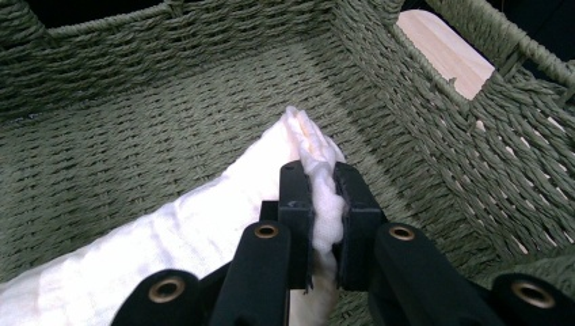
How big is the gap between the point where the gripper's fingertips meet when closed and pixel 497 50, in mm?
120

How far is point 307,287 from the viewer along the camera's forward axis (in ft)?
0.25

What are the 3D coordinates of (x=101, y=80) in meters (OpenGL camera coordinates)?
(-0.159, 0.070, -0.250)

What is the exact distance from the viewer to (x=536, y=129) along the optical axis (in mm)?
144

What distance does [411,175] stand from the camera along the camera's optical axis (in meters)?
0.23

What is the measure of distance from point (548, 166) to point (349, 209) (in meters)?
0.13

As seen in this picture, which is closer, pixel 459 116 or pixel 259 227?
pixel 259 227

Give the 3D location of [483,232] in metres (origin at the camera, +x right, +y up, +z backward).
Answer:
(0.134, -0.048, -0.200)

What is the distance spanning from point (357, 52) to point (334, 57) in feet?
0.08

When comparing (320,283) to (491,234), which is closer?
(320,283)

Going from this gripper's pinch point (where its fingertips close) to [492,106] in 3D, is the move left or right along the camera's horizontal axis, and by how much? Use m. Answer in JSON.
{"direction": "right", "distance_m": 0.104}

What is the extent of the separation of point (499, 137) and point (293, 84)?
0.557 ft

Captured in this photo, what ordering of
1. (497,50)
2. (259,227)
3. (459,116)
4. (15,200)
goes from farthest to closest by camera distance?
(15,200), (459,116), (497,50), (259,227)

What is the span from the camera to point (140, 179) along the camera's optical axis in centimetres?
22.9

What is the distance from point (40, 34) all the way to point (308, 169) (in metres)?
0.22

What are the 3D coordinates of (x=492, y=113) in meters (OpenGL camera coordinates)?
(0.114, 0.027, -0.162)

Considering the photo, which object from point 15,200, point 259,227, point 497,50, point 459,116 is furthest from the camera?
point 15,200

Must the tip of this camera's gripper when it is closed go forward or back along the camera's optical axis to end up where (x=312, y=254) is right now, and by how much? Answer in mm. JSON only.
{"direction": "back", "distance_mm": 33}

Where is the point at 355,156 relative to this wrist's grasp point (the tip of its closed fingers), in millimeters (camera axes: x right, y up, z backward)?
(46, 11, -124)

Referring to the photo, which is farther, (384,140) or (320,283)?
(384,140)

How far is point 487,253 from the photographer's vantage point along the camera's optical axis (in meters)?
0.20

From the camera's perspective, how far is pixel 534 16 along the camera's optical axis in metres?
0.98

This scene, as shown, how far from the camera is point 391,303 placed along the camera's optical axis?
0.06 m

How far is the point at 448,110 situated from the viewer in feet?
0.63

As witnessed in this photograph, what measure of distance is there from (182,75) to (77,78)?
0.08 metres

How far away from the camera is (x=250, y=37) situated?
27.8 centimetres

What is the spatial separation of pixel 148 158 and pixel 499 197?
0.25 metres
